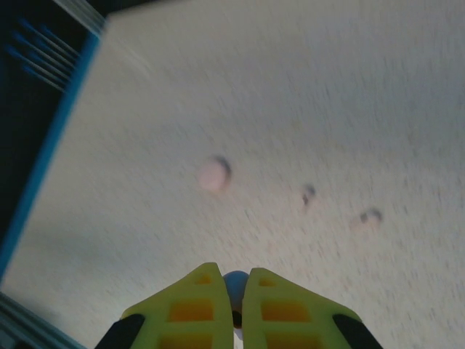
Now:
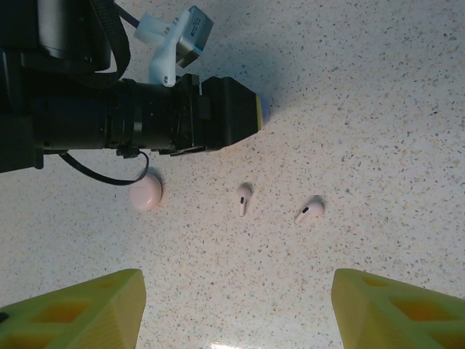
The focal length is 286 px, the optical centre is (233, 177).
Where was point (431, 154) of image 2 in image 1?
out of view
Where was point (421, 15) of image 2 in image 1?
out of view
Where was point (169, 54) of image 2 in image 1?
moved
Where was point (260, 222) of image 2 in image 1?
[316, 222]
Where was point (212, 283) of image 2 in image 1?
hidden
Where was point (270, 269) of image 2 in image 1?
[318, 264]
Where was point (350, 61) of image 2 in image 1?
[427, 99]
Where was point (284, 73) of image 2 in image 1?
[363, 99]
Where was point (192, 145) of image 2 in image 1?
moved
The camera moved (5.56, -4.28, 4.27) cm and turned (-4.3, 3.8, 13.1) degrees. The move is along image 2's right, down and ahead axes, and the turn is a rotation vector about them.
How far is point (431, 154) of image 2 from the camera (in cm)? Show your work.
Same point in image 1: out of view, so can't triangulate
Depth: about 25.0 cm
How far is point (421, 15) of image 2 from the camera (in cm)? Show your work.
Same point in image 1: out of view, so can't triangulate
Depth: about 26.8 cm
